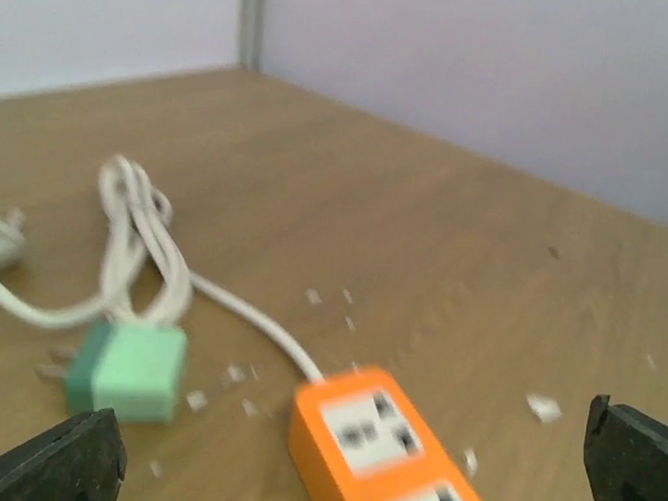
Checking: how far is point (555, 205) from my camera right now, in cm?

Looks like 50.0 cm.

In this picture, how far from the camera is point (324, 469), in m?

Close to 0.194 m.

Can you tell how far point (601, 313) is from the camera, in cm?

Roughly 35.5 cm from the viewpoint.

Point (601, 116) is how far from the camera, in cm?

Approximately 53.8 cm.

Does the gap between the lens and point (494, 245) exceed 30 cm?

Yes

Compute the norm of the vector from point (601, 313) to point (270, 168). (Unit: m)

About 0.304 m apart.

